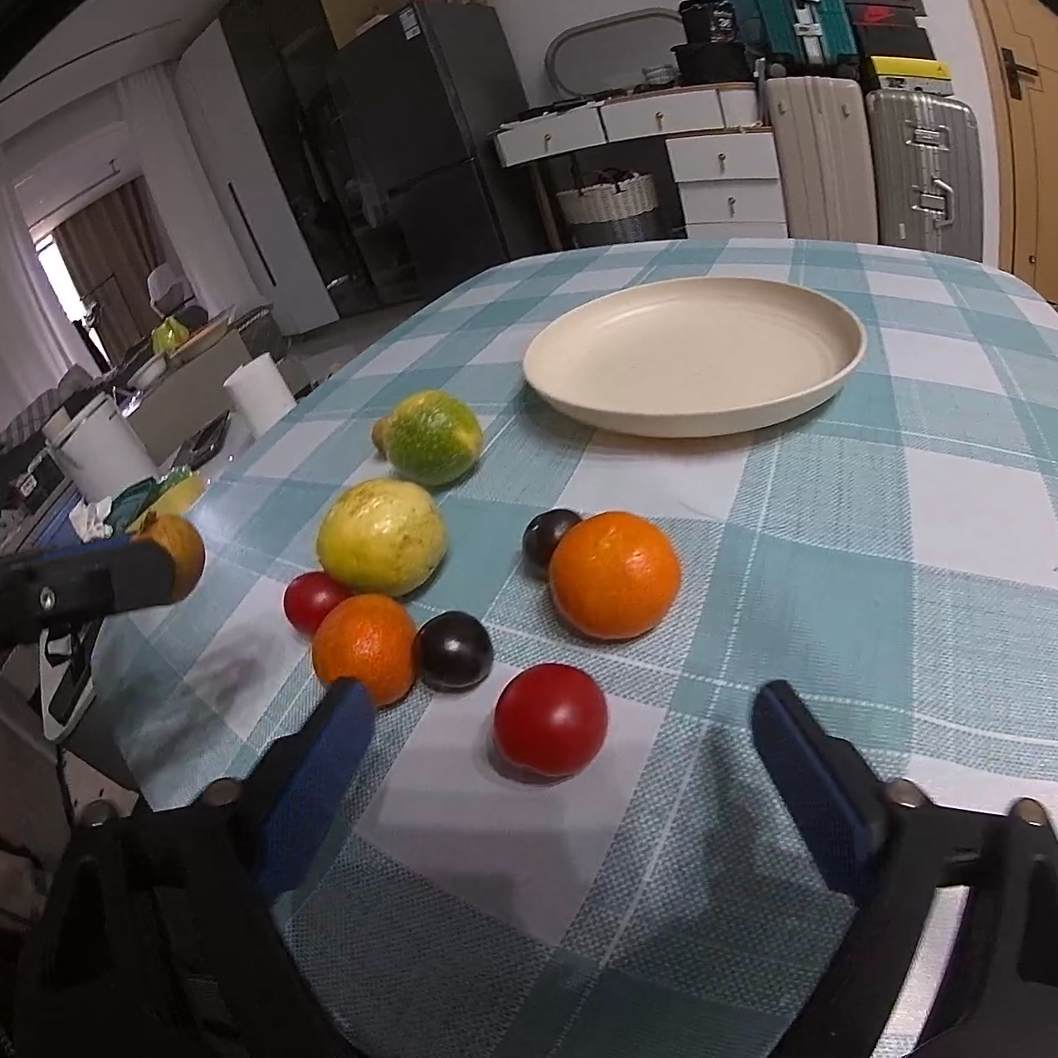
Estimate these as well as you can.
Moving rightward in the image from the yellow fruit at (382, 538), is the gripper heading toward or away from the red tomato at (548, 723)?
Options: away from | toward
toward
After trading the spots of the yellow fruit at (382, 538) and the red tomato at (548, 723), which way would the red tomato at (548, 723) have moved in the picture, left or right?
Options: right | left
left
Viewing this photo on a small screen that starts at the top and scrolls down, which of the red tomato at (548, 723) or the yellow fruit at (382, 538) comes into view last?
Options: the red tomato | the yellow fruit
the red tomato
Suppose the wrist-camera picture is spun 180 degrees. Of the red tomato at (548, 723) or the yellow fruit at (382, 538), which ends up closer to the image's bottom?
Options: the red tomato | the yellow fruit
the yellow fruit
